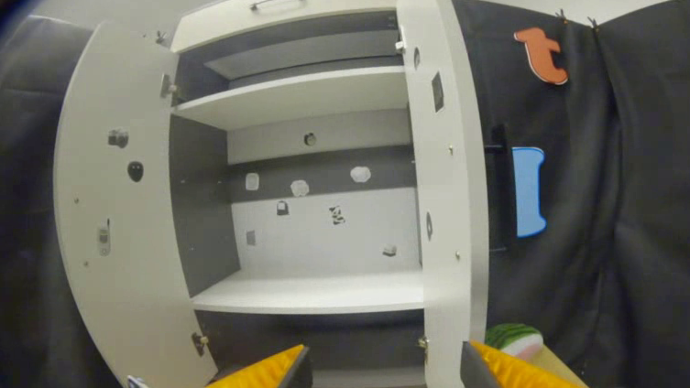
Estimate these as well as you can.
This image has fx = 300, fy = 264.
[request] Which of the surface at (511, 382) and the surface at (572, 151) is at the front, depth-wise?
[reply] surface at (511, 382)
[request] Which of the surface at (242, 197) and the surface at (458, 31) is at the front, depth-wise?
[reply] surface at (458, 31)
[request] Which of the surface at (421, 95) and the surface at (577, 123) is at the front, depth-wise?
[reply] surface at (421, 95)
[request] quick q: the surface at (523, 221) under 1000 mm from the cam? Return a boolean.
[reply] True
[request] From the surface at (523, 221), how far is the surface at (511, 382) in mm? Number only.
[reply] 849
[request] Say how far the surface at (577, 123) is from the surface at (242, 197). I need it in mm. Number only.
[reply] 1105
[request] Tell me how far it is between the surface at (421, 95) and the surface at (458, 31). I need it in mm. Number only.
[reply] 142
